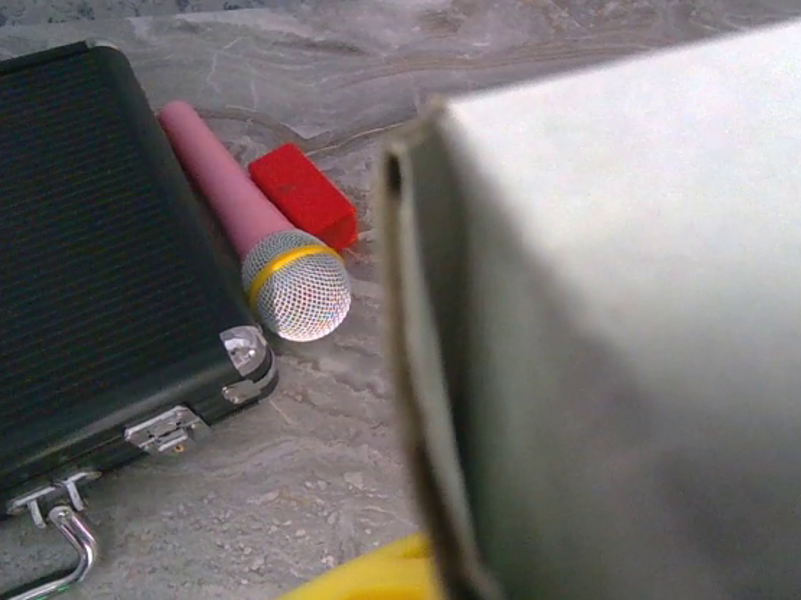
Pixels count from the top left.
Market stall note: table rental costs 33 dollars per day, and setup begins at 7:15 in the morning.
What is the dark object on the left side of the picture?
It is a black hard-sided case with silver metal fittings.

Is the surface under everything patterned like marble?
Yes, it is.

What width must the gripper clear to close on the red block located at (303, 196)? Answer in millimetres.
Roughly 32 mm.

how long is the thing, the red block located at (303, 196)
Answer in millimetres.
Roughly 68 mm.

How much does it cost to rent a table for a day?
Renting a table costs 33 dollars per day.

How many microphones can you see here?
Just one.

